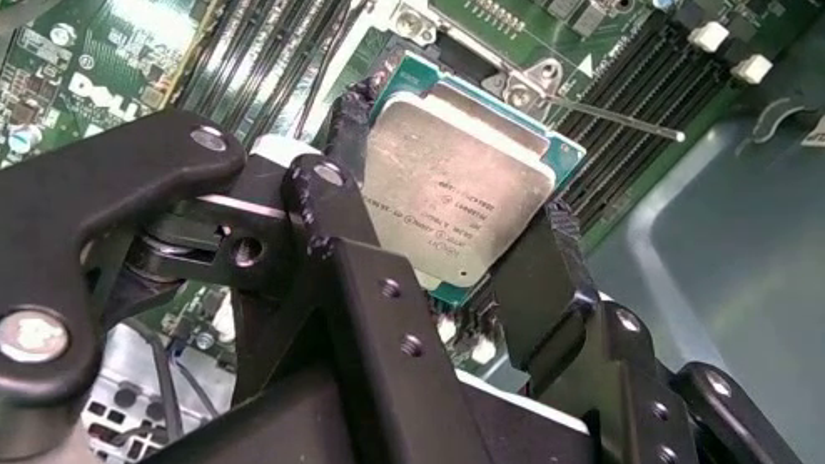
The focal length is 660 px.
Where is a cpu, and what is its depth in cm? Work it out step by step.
Position in the image: (463, 177)
Endpoints: (369, 122), (523, 230)
Apparent span = √((523 − 369)² + (230 − 122)²) = 188 px
True span ≈ 4.3 cm
Distance from the camera = focal length × true span / apparent span = 660 × 4.3 / 188 = 15.1 cm
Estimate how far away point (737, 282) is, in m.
0.202
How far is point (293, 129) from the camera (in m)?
0.244
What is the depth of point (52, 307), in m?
0.064
